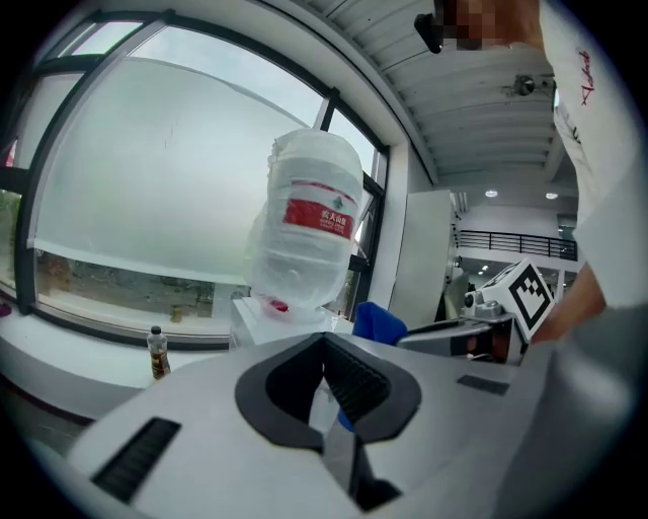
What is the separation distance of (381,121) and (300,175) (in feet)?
5.696

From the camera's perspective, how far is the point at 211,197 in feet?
2.233

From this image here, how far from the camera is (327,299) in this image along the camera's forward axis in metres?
0.369

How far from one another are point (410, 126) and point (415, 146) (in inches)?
13.40

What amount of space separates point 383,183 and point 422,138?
0.981 meters

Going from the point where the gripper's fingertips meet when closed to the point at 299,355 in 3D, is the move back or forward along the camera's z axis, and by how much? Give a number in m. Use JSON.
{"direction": "back", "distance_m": 0.034}

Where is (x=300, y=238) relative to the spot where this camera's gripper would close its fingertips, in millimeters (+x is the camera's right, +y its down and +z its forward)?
(-55, -93, 193)

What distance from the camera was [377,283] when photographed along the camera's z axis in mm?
1434

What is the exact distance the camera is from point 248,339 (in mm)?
267

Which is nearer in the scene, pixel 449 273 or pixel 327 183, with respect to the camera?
pixel 327 183

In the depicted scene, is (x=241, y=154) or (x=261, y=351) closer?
(x=261, y=351)

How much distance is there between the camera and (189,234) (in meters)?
0.639

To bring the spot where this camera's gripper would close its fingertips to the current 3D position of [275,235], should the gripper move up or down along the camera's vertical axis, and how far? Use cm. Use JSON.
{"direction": "up", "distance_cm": 10.1}

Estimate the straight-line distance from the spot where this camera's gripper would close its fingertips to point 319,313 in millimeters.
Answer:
314

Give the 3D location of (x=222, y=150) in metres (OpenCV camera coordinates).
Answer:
(-0.575, -0.614, 0.666)

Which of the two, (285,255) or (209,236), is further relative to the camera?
(209,236)

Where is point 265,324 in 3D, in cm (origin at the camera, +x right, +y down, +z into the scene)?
(-12.6, 14.5, 30.7)

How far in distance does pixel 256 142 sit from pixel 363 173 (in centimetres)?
97.9

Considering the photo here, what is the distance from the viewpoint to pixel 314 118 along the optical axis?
3.315 feet

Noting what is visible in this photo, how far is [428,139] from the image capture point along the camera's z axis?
1.514 metres

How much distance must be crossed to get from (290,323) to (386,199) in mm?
1605

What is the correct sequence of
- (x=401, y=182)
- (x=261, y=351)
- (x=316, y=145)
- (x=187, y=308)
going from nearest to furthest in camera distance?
(x=261, y=351) < (x=316, y=145) < (x=187, y=308) < (x=401, y=182)

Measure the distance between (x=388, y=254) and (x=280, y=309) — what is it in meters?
1.305

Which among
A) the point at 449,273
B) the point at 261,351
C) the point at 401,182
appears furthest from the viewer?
the point at 401,182

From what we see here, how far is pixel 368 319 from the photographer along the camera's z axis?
0.156 meters

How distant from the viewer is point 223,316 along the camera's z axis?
32.90 inches

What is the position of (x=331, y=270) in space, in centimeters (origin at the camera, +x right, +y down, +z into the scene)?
(1.8, 2.6, 34.0)
